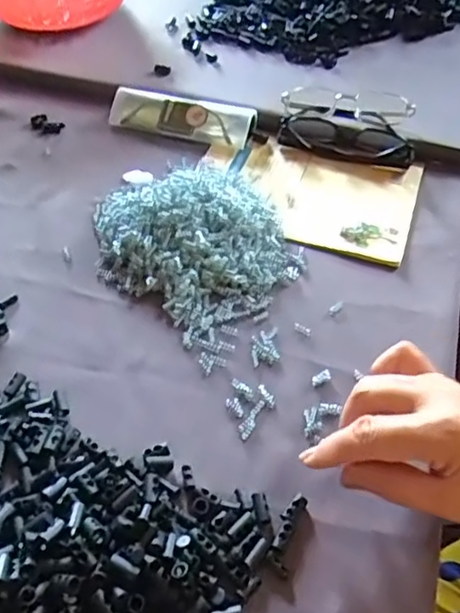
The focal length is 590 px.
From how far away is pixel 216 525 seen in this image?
1.175ft

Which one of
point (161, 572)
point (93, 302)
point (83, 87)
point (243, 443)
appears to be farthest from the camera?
point (83, 87)

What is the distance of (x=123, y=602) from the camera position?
0.320 meters

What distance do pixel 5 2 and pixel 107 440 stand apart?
0.581 metres

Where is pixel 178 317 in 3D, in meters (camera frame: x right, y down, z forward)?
(-0.040, 0.009, 0.461)

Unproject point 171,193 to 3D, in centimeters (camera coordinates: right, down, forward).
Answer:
(-5.1, -9.9, 50.6)

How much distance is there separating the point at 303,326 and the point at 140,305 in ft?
0.429

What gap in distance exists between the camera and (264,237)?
19.91 inches

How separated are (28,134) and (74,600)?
48.1 cm

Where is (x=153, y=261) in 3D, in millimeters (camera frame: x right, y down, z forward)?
(-64, -37, 483)

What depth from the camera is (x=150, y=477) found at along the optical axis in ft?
1.206

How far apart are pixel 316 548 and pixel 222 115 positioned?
432 mm

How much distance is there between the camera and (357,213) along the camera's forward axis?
1.753ft

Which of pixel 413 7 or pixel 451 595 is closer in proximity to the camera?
pixel 451 595

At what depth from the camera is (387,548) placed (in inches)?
14.15

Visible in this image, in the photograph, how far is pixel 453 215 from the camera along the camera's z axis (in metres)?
0.552

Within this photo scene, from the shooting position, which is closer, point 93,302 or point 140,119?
point 93,302

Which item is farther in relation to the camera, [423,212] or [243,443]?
[423,212]

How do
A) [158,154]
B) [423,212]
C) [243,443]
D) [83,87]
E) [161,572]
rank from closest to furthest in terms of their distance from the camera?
[161,572], [243,443], [423,212], [158,154], [83,87]

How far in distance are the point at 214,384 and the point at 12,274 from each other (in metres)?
0.204

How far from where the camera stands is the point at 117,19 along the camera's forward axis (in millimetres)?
759

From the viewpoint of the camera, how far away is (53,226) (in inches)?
21.15

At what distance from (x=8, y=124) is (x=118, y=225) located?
243mm
